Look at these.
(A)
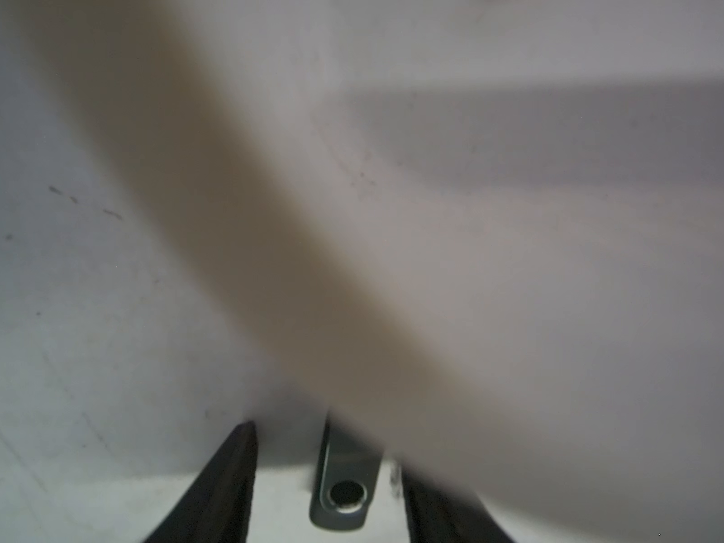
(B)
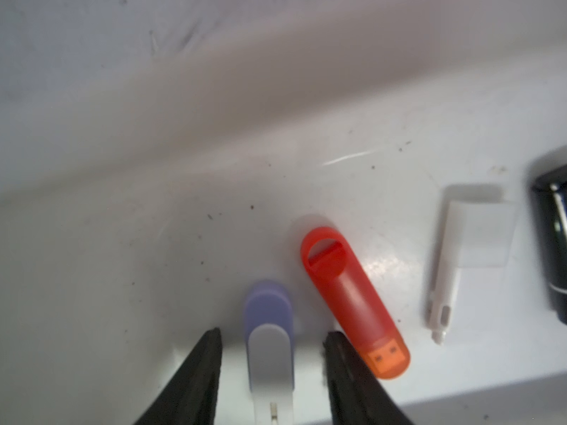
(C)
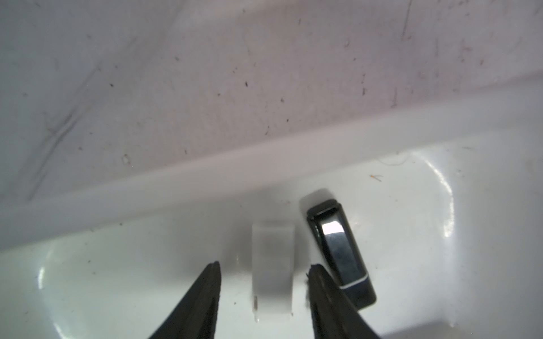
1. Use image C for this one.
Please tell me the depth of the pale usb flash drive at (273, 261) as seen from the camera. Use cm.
9.6 centimetres
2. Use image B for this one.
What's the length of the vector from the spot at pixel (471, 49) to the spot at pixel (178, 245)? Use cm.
11.3 centimetres
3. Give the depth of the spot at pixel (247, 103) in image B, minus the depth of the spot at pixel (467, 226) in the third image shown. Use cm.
-2.2 centimetres
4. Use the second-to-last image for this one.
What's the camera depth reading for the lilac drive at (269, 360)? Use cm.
8.2 centimetres
